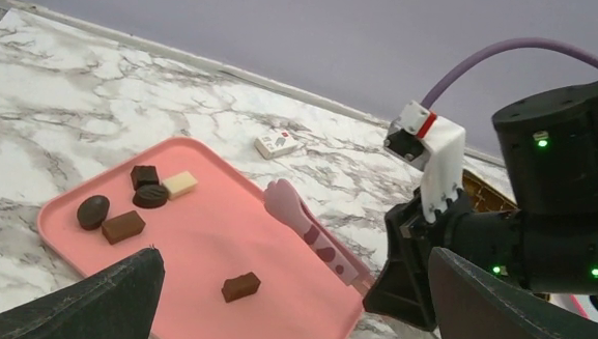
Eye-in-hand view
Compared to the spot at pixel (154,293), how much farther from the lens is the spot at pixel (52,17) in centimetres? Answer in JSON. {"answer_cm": 51.0}
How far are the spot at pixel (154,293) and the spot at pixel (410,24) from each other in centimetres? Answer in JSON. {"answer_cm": 67.3}
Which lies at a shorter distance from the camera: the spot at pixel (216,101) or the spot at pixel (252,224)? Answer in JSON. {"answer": "spot at pixel (252,224)"}
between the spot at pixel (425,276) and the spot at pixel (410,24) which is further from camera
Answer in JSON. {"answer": "spot at pixel (410,24)"}
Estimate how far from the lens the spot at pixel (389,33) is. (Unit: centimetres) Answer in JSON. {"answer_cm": 72.7}
